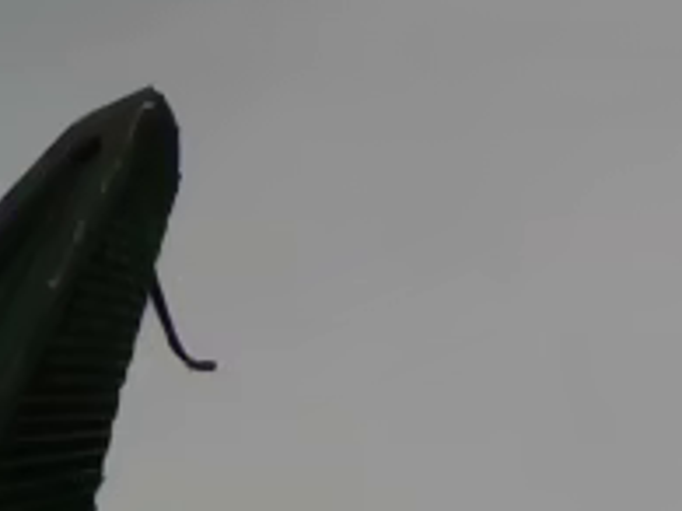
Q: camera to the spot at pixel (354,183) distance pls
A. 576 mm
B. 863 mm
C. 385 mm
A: C
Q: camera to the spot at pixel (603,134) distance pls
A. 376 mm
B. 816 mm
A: A
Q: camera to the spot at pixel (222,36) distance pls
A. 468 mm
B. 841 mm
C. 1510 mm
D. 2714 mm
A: A
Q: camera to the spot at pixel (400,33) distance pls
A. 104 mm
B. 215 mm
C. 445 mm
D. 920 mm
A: C
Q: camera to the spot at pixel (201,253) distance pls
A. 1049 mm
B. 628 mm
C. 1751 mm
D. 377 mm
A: D
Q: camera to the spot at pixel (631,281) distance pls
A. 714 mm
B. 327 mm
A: B
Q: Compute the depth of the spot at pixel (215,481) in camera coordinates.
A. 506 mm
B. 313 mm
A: B
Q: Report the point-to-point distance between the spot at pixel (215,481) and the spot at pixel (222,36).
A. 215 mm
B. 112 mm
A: A
